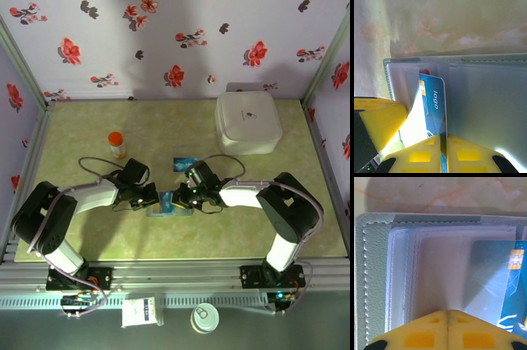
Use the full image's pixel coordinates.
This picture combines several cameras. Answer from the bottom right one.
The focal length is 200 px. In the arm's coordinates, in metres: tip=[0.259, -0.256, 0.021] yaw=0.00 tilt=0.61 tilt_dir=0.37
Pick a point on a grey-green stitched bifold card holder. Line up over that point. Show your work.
Grey-green stitched bifold card holder: pixel (362, 276)
Where the gripper would land: (448, 308)
Error right in the picture ≈ -0.035 m
Error up in the picture ≈ 0.024 m
Picture right, in the arm's axes = (cos(yaw), sin(yaw)) = (cos(0.00), sin(0.00)) = (1.000, 0.000)
Picture up, in the arm's axes = (-sin(yaw), cos(yaw)) = (0.000, 1.000)
Move = error right × picture right + error up × picture up = -0.035 × (1.000, 0.000) + 0.024 × (0.000, 1.000) = (-0.035, 0.024) m
Goal = tip + move = (0.259, -0.256) + (-0.035, 0.024) = (0.224, -0.232) m
Length of the move = √((-0.035)² + 0.024²) = 0.042 m
Lined up before the move (within 0.02 m)? 0.042 ≥ 0.02, so no
